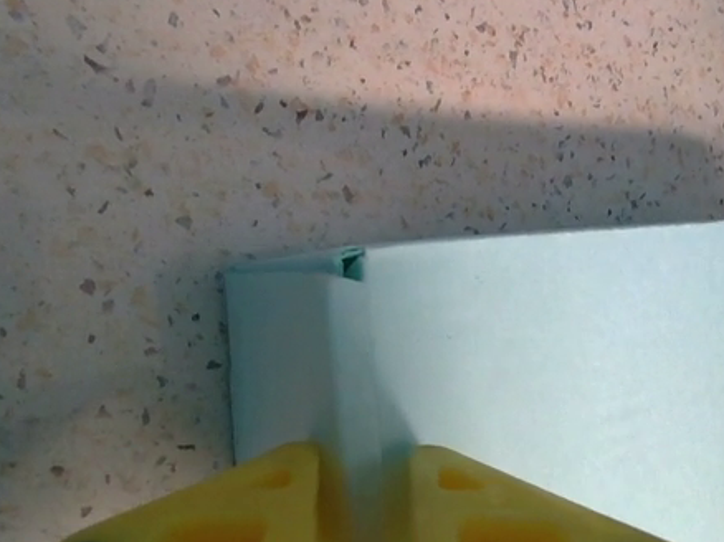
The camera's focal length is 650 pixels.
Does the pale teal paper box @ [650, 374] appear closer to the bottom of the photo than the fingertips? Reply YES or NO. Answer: NO
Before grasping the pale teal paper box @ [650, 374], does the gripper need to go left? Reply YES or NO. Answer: NO
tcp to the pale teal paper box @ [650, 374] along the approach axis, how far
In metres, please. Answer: 0.032 m
